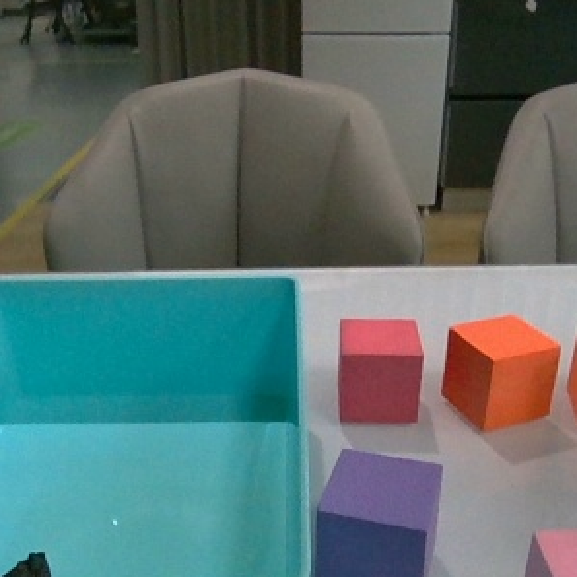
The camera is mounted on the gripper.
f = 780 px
<question>If the camera rolled a full turn around its lens axis, which side of the image would the orange cube @ 500,372 be on, left or right?</question>
<answer>right</answer>
<question>Which way should the gripper drift, right or left, to steer clear of the turquoise plastic bin @ 107,426?</question>
<answer>right</answer>
